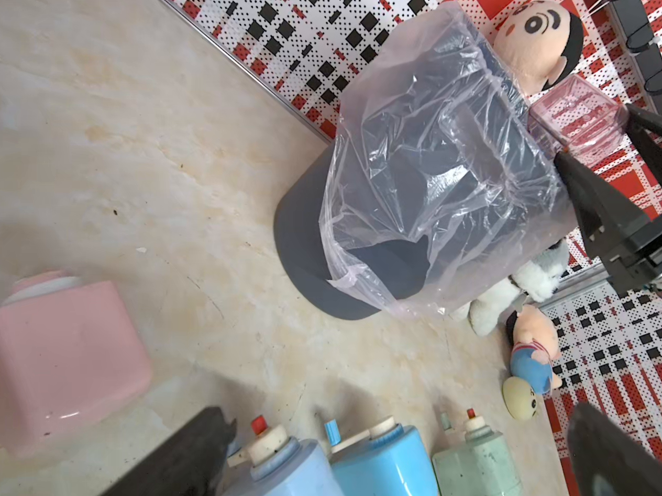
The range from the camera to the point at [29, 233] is 29 cm.
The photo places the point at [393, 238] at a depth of 30 cm.
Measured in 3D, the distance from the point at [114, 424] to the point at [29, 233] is 14 cm.
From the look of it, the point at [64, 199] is 32 cm from the camera.
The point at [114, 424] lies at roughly 27 cm from the camera.
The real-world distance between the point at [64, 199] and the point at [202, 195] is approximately 11 cm.
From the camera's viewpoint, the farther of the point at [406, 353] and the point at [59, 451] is the point at [406, 353].
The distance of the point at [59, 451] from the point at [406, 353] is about 36 cm.
